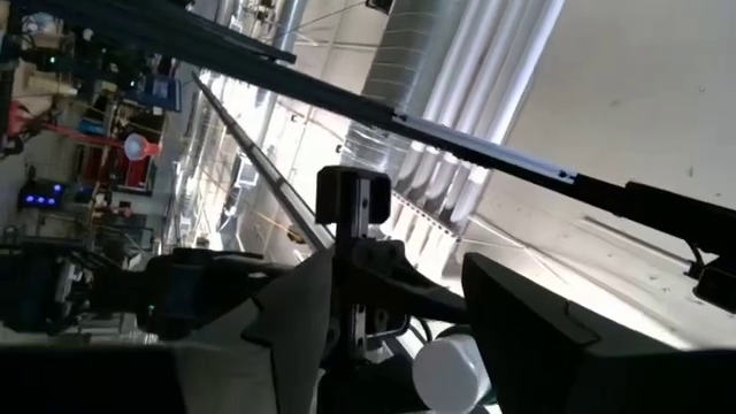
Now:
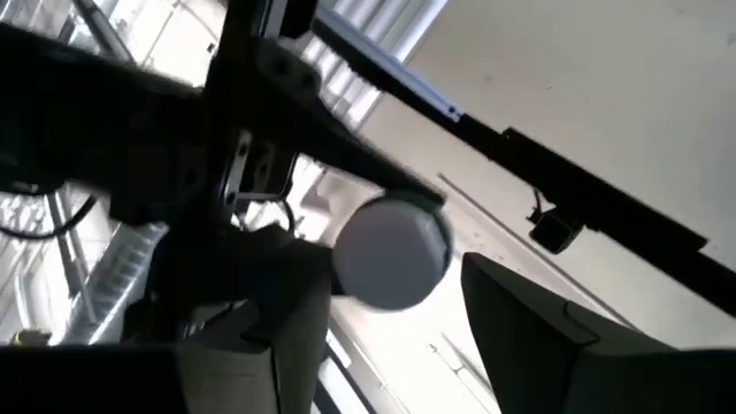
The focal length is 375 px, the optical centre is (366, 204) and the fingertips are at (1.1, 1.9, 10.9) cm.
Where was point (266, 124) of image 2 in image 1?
[369, 298]
